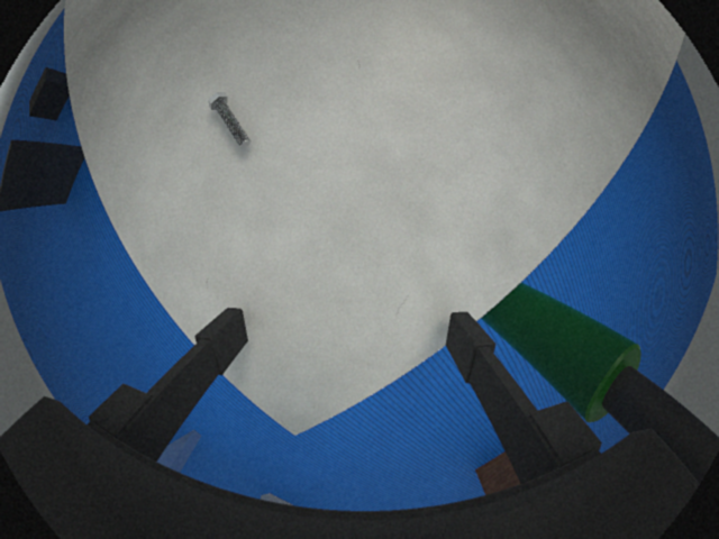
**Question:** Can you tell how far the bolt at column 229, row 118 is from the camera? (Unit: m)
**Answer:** about 0.092m

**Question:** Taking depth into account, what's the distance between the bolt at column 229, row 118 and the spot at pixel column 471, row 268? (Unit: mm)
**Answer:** about 140mm

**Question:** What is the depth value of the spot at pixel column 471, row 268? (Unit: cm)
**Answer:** about 11.8cm

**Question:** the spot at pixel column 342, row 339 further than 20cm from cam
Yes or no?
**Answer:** no

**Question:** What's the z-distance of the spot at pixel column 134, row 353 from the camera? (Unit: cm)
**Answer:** about 86.6cm

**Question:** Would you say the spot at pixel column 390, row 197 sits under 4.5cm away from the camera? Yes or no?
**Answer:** no

